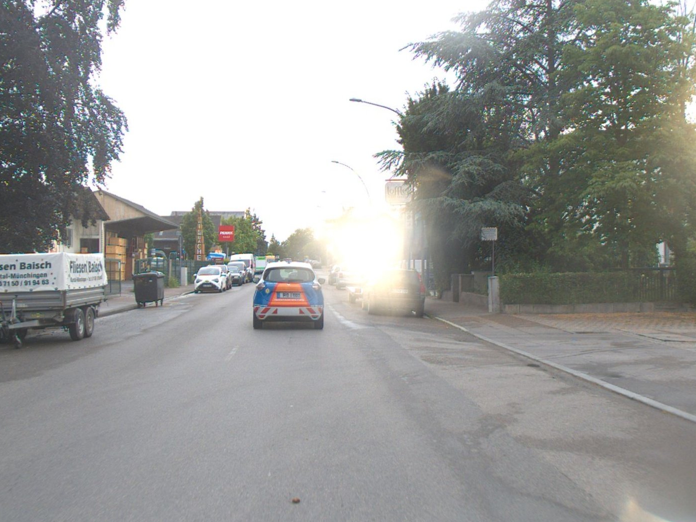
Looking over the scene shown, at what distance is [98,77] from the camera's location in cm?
2497

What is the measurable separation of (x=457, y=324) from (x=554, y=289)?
397 cm

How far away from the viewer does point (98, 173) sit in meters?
23.5

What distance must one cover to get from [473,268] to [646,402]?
2395cm

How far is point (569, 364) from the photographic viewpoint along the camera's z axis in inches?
528

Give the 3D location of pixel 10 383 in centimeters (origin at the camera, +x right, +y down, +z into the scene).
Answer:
(-473, 163, 1114)

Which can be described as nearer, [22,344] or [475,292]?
[22,344]

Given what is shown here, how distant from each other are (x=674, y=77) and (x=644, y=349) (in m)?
17.0

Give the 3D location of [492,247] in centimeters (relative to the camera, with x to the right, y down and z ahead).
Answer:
(491, -44, 2768)

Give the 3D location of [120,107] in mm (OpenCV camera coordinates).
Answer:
(-7366, -4756, 25975)

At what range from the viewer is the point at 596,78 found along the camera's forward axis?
83.6ft

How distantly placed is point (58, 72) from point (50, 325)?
8.75 metres

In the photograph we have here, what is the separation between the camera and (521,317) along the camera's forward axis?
76.4ft

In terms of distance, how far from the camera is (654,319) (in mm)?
22275

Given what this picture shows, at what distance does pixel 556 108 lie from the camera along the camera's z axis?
26.4m

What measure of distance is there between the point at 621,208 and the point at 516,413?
683 inches

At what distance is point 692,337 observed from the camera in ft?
57.0

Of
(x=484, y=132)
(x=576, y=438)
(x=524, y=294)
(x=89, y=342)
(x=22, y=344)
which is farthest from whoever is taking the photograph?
(x=484, y=132)

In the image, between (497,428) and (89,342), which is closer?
(497,428)

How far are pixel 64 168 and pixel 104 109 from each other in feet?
14.3

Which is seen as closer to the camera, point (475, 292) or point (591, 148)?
point (591, 148)

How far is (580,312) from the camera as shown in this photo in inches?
968

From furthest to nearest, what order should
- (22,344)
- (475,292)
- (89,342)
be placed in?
(475,292), (89,342), (22,344)
